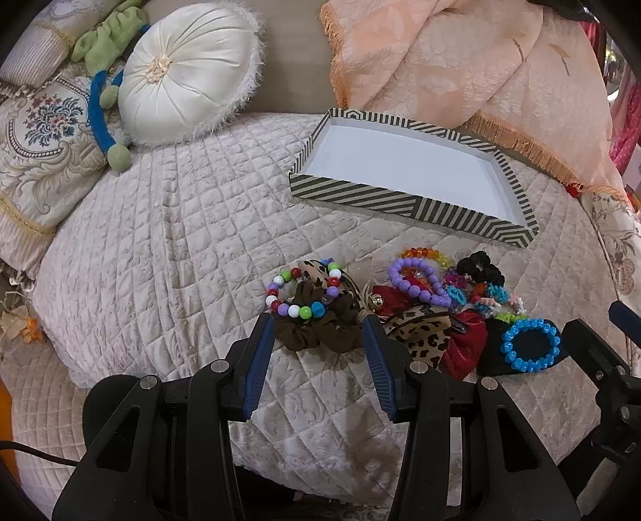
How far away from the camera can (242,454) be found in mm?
149

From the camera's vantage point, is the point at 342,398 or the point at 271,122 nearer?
the point at 342,398

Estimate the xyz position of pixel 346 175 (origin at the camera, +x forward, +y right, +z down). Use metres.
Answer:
(0.321, 0.040, -0.118)

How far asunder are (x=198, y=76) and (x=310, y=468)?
1.942ft

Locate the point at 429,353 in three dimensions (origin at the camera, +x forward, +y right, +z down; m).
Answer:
(0.129, 0.066, 0.054)

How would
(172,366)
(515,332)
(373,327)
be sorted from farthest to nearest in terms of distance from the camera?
(172,366) → (515,332) → (373,327)

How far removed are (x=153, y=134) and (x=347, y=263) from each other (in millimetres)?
493

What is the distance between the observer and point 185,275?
234 millimetres

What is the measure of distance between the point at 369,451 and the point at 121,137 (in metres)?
0.74

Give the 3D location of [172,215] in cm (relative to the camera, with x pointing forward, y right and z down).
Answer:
(29.0, -19.6, -6.4)

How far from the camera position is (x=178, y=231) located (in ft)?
0.90

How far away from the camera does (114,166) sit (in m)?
0.37

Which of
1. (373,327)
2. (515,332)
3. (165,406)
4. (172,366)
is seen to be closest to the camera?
(165,406)

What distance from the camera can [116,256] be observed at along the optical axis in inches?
10.02

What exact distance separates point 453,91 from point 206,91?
1.560 ft

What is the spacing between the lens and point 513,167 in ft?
1.21

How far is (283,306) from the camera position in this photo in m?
0.19

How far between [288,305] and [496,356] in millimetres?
178

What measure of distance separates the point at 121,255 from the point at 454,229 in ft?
1.42

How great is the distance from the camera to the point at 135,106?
13.95 inches

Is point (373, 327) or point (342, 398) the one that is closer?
point (373, 327)

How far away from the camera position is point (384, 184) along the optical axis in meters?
0.31

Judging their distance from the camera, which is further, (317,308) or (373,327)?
(317,308)
